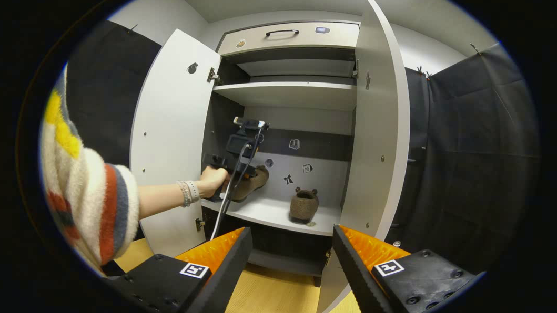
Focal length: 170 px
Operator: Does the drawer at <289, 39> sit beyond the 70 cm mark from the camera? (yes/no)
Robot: no
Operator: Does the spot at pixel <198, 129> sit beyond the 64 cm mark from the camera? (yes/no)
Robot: no
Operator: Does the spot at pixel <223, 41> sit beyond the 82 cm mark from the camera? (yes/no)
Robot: no
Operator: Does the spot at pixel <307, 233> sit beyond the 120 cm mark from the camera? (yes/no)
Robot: no
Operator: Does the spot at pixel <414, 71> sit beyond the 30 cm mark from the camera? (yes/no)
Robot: yes
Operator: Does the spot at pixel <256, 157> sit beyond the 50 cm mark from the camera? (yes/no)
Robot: yes
